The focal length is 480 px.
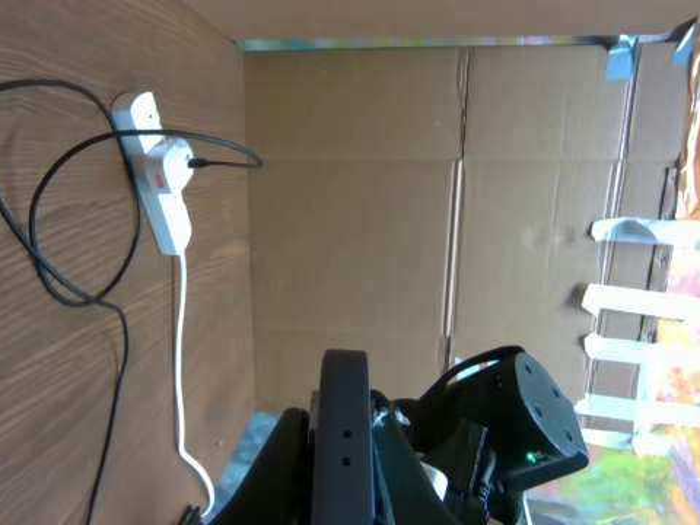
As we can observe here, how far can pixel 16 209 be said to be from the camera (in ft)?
1.171

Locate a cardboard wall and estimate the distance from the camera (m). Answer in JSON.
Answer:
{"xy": [432, 191], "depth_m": 0.999}

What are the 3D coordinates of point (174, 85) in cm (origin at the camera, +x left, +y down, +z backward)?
(24.5, -24.7, -64.1)

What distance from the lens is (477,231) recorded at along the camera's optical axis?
1.010 m

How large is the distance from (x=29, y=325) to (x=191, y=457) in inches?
17.54

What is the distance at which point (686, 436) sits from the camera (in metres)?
1.091

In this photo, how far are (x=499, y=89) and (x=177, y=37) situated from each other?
60.7cm

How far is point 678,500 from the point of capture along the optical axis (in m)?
1.130

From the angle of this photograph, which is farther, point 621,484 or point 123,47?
point 621,484

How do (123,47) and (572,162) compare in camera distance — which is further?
(572,162)

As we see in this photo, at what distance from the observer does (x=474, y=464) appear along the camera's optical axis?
25.2 cm

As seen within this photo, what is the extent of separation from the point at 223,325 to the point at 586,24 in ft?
2.684

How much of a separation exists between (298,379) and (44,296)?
2.560ft

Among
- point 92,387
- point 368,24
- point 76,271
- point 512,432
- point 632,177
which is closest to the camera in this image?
point 512,432

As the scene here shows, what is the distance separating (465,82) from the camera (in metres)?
0.942

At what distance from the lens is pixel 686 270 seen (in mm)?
998

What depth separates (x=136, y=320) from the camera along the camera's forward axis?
0.551m

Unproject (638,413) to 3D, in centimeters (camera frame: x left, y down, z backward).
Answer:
(-63.3, 33.3, -108.3)

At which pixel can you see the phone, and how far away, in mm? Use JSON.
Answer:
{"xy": [344, 429], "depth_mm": 82}
